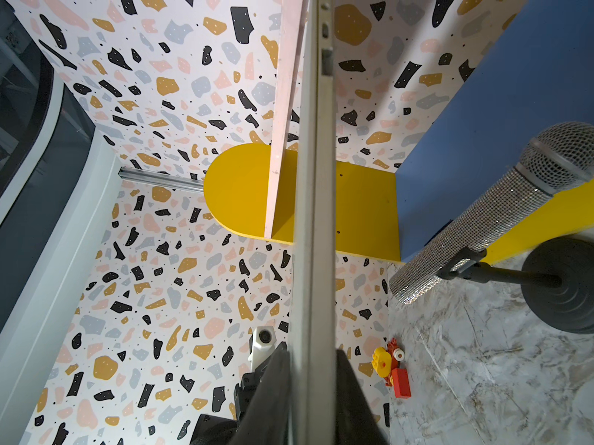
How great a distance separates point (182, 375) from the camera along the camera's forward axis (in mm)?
735

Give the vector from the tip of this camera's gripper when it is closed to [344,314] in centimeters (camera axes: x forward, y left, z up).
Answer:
(73.5, -15.4, -23.7)

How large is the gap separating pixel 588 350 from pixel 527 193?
241 mm

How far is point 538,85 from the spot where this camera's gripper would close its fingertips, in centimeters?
34.5

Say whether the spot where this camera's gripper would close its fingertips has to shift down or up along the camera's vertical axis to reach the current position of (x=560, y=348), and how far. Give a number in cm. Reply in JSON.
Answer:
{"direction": "down", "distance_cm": 10.4}

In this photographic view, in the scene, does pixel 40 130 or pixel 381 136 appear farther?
pixel 40 130

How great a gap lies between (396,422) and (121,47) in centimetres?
103.2

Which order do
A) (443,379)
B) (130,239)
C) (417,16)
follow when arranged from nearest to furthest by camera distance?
(417,16)
(443,379)
(130,239)

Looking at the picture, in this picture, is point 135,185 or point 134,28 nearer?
point 134,28

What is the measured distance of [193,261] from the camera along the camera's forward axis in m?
0.842

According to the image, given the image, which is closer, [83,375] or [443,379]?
[443,379]

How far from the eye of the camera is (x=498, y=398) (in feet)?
1.255

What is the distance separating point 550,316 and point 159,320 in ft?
2.935

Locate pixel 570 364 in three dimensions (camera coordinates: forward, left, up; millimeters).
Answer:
(296, -344, -166)

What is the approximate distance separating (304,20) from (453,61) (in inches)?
15.95

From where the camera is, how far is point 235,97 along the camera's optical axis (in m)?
0.568

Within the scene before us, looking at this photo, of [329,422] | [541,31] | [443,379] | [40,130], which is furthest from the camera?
[40,130]

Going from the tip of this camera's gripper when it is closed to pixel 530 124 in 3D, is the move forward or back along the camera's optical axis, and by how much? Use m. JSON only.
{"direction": "forward", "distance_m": 0.155}

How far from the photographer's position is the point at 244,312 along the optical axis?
807 millimetres

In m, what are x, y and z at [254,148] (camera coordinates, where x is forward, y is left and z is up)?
(0.530, 0.089, 0.145)

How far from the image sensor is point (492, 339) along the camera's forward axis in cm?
40.8

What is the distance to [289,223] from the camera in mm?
474

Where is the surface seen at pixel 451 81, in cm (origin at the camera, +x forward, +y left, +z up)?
(45.5, -29.3, 25.0)

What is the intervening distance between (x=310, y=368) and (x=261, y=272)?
2.641ft

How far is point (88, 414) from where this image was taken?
0.687 meters

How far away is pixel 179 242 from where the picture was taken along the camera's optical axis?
85.6 centimetres

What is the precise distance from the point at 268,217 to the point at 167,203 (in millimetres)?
653
